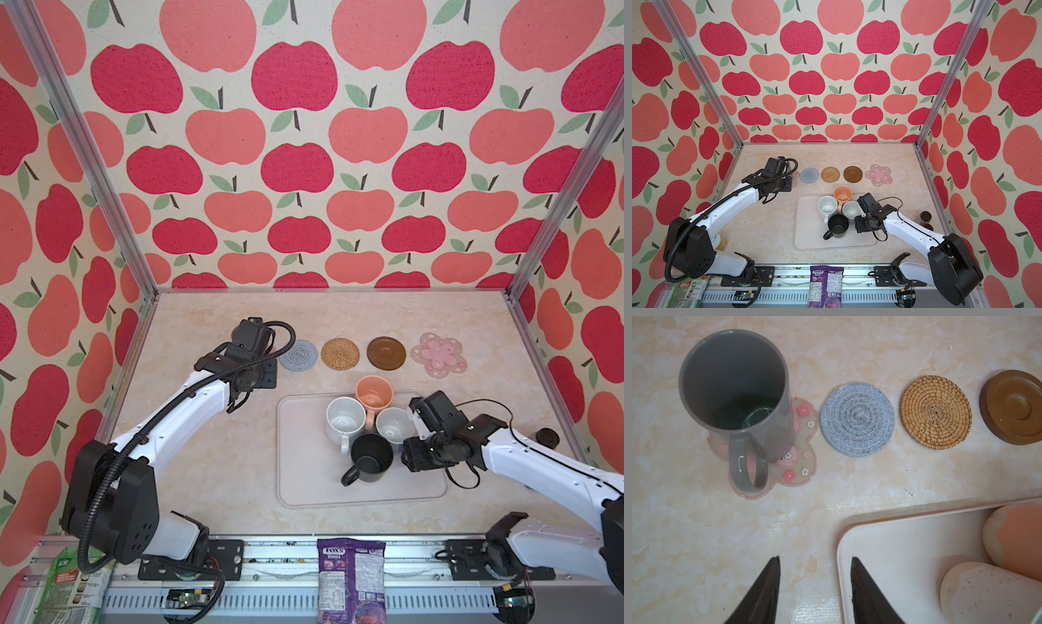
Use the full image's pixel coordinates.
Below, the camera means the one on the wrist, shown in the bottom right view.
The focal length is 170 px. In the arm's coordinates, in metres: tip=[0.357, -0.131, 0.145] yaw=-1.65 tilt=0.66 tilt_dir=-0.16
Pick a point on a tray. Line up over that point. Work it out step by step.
Tray: pixel (892, 542)
Where the gripper would land: (809, 529)
Error right in the picture: about 0.109 m
Error up in the picture: about -0.016 m
Picture right, in the arm's axes = (cos(yaw), sin(yaw)) = (cos(-1.65), sin(-1.65)) = (-0.079, -0.997)
Picture up, in the arm's axes = (-sin(yaw), cos(yaw)) = (0.997, -0.079)
Move = error right * picture right + error up * picture up = 0.109 * (-0.079, -0.997) + (-0.016) * (0.997, -0.079) = (-0.025, -0.107) m
Target = tip + move = (0.357, -0.131) + (-0.025, -0.107) = (0.332, -0.238) m
Length of the move = sqrt((-0.025)^2 + (-0.107)^2) = 0.110 m
Lined up before moving (within 0.02 m)? 0.110 >= 0.02, so no
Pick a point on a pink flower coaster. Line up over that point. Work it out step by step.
Pink flower coaster: pixel (801, 464)
Where the gripper would land: (809, 529)
Error right in the picture: about -0.010 m
Error up in the picture: about 0.079 m
Picture right, in the arm's axes = (cos(yaw), sin(yaw)) = (cos(-1.65), sin(-1.65)) = (-0.079, -0.997)
Picture up, in the arm's axes = (-sin(yaw), cos(yaw)) = (0.997, -0.079)
Move = error right * picture right + error up * picture up = -0.010 * (-0.079, -0.997) + 0.079 * (0.997, -0.079) = (0.080, 0.004) m
Target = tip + move = (0.357, -0.131) + (0.080, 0.004) = (0.437, -0.127) m
Length of the move = sqrt(0.080^2 + 0.004^2) = 0.080 m
Lined up before moving (within 0.02 m)? 0.080 >= 0.02, so no
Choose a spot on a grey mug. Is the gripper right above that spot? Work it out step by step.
Grey mug: pixel (735, 390)
Where the gripper would land: (809, 529)
Error right in the picture: about -0.081 m
Error up in the picture: about 0.143 m
Picture right, in the arm's axes = (cos(yaw), sin(yaw)) = (cos(-1.65), sin(-1.65)) = (-0.079, -0.997)
Picture up, in the arm's axes = (-sin(yaw), cos(yaw)) = (0.997, -0.079)
Move = error right * picture right + error up * picture up = -0.081 * (-0.079, -0.997) + 0.143 * (0.997, -0.079) = (0.149, 0.069) m
Target = tip + move = (0.357, -0.131) + (0.149, 0.069) = (0.506, -0.062) m
Length of the move = sqrt(0.149^2 + 0.069^2) = 0.164 m
Lined up (within 0.02 m)? 0.164 >= 0.02, so no
